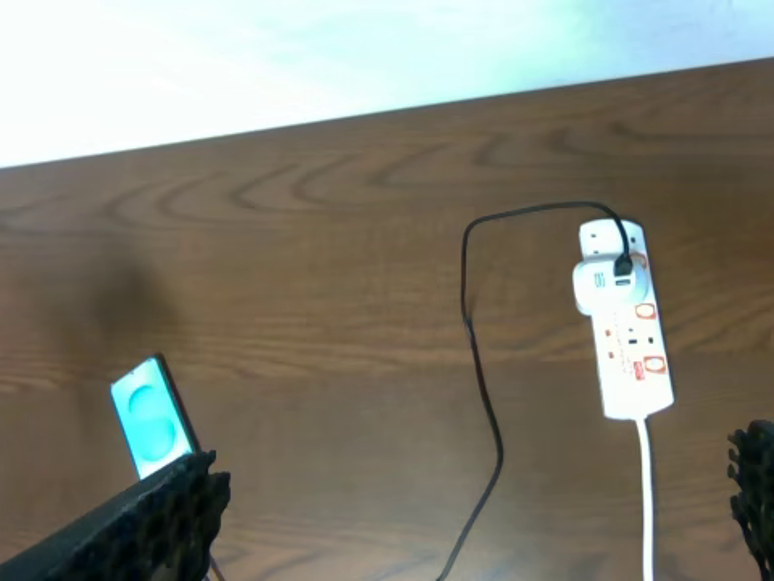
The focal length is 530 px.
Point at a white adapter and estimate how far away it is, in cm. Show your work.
Position in the image: (616, 300)
Opposite edges: (600, 219), (639, 419)
Size in pixels = √((639 − 600)² + (419 − 219)²) = 204 px
True size ≈ 20.9 cm
Distance = focal length × true size / size in pixels = 530 × 20.9 / 204 = 54.3 cm
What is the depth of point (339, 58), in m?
0.623
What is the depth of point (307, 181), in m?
0.693
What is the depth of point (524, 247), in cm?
59.9
